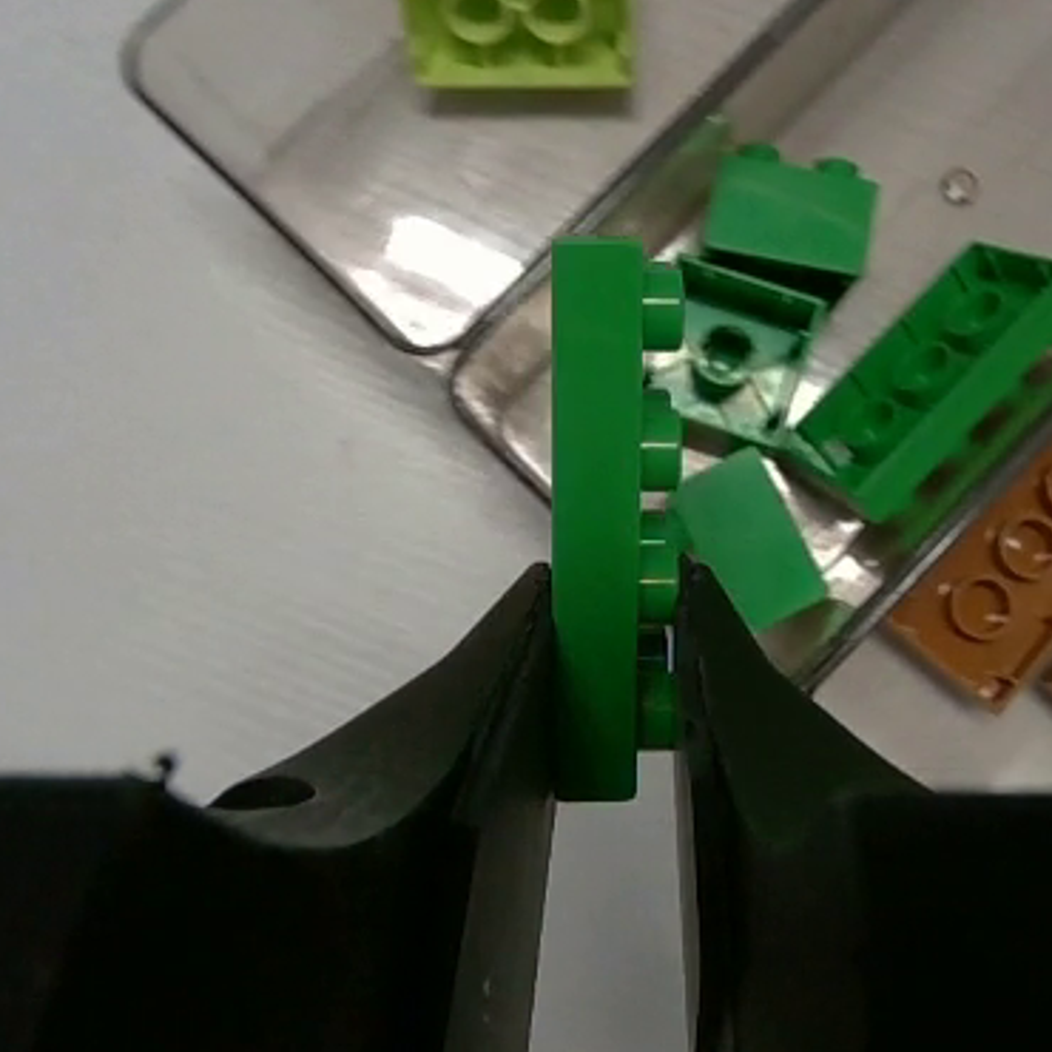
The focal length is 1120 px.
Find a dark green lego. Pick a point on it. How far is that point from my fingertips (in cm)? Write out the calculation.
Where the fingertips would meet: pixel (618, 592), depth ≈ 14.9 cm
Dark green lego: pixel (902, 410), depth ≈ 22.4 cm
Ahead = object depth - fingertip depth = 22.4 - 14.9 = 7.5 cm
Right of the fingertips ≈ 5.4 cm
Down from the fingertips ≈ -2.8 cm
Straight-line distance = √(ahead² + right² + down²) = √(7.5² + 5.4² + (-2.8)²) = 9.7 cm
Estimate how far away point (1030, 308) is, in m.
0.215
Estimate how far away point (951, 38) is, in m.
0.252
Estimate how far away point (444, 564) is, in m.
0.240
